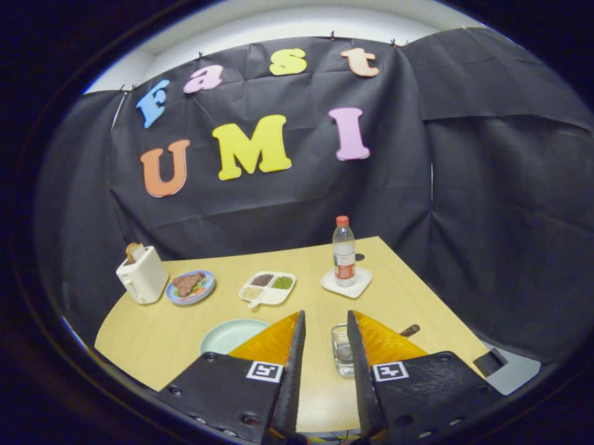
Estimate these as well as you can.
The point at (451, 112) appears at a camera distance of 56 centimetres.
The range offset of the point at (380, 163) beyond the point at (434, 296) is 50 centimetres.
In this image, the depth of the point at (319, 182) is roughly 92 centimetres.
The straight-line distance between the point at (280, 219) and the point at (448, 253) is 88 centimetres.
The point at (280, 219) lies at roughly 96 centimetres from the camera.
